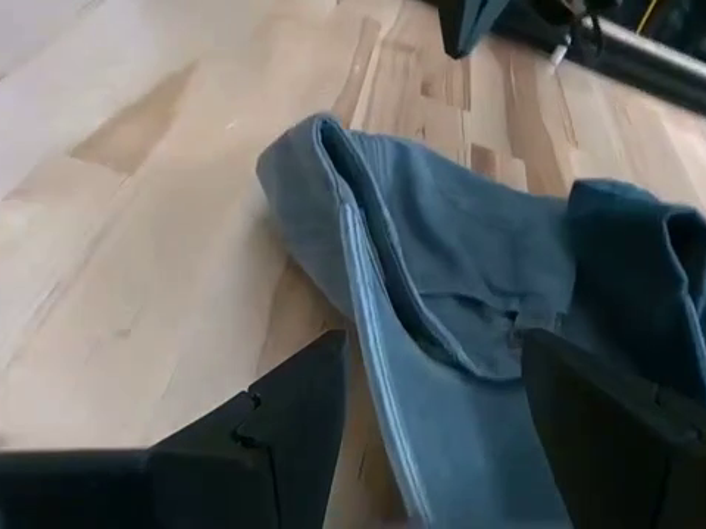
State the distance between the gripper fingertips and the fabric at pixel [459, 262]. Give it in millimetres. 147
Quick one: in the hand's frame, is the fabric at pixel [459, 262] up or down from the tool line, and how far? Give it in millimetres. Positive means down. 32
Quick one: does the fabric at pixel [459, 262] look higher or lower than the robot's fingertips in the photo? higher
